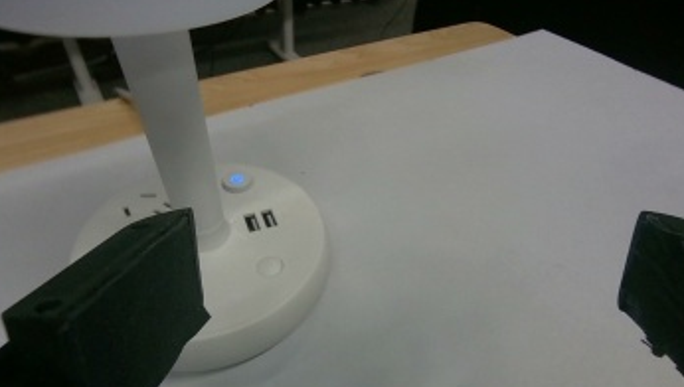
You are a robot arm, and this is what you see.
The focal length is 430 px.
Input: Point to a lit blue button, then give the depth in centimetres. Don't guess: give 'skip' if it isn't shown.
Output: (238,180), 23.5 cm
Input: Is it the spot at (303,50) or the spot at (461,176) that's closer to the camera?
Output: spot at (461,176)
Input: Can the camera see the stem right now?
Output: yes
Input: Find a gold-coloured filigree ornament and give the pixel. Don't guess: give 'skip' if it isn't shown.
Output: skip
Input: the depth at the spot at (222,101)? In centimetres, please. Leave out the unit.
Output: 38.7
